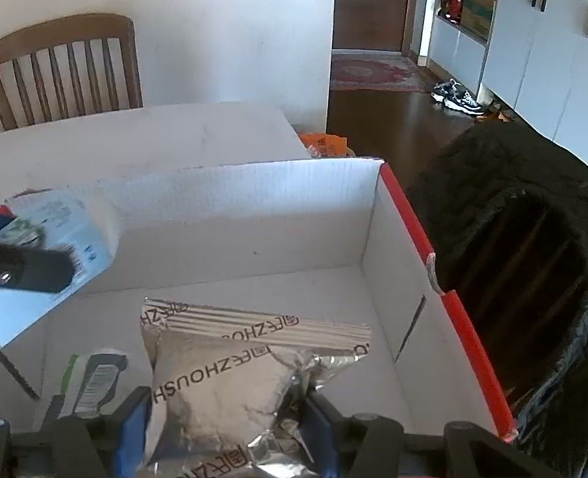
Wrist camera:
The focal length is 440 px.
Is point (398, 62) more distant from the camera than 140 centimeters?
a. No b. Yes

b.

What is the depth value of point (389, 297)?
a. 19 centimeters b. 31 centimeters

b.

Which lies at a shorter distance from the camera: point (268, 455) or point (434, 135)?
a. point (268, 455) b. point (434, 135)

a.

